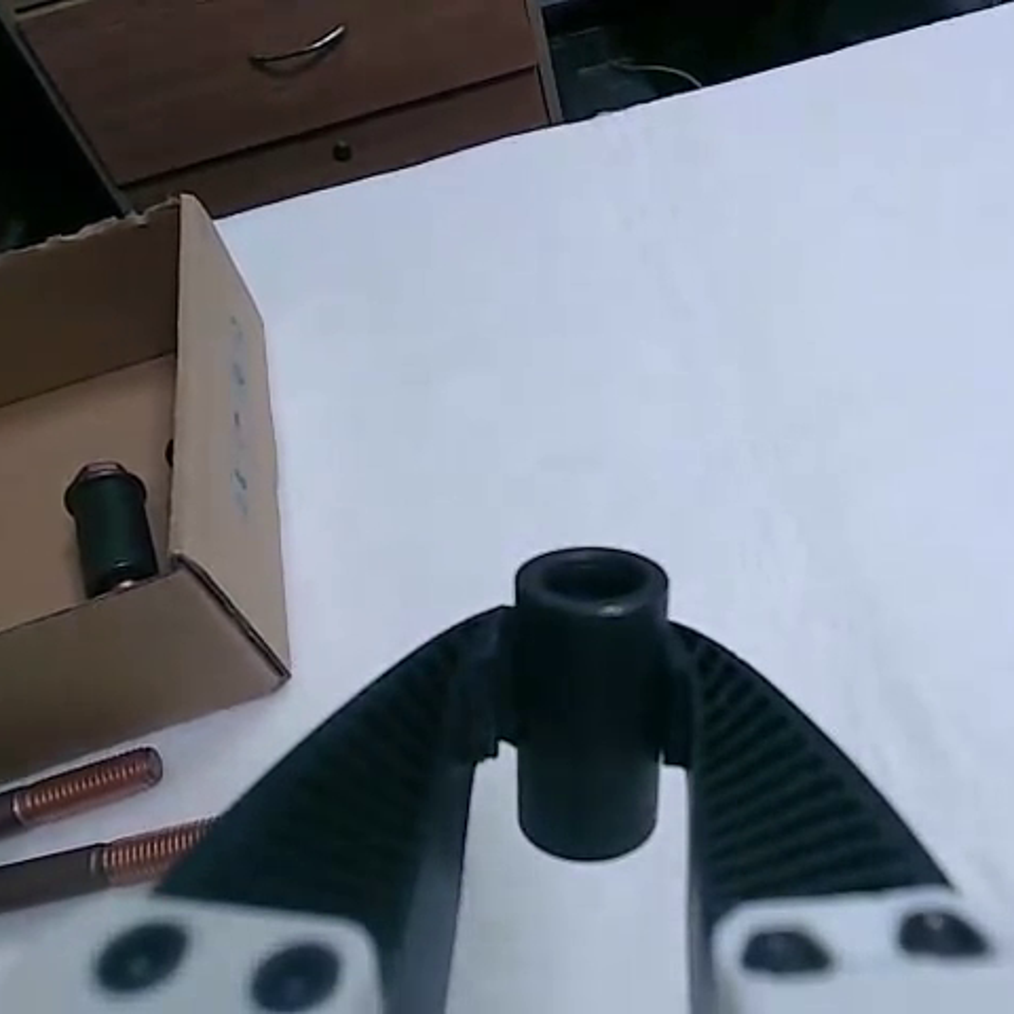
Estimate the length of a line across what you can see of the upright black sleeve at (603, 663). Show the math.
Actual size ~ 4.3 cm
Edge pixels: (593, 861), (609, 547)
Apparent size = sqrt((609 - 593)**2 + (861 - 547)**2) = 314 px
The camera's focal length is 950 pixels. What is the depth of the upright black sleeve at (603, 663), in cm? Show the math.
Distance from the camera = focal length * actual size / apparent size = 950 * 4.3 / 314 = 13.0 cm
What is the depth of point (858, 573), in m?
0.22
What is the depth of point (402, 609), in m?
0.23
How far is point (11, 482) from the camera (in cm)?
28.4
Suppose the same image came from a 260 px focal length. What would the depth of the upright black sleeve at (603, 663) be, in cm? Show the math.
Distance from the camera = focal length * actual size / apparent size = 260 * 4.3 / 314 = 3.6 cm
